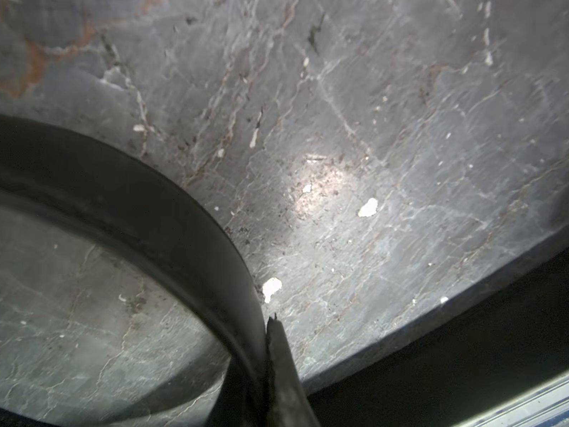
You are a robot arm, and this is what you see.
Input: Could you work out the distance between the dark floor located at 365,111 and point 425,310? Use cm. Round it.
Output: roughly 10 centimetres
Input: Could you work out the distance between point 483,210 and point 219,405? Use cm. Round it.
Output: roughly 12 centimetres
Input: Could you work out the distance between point 378,322 and point 252,130? Use cm. Round it.
Output: roughly 11 centimetres
Input: Could you work out the distance between point 321,178 and point 245,253? Use cm. Round it.
Output: roughly 4 centimetres
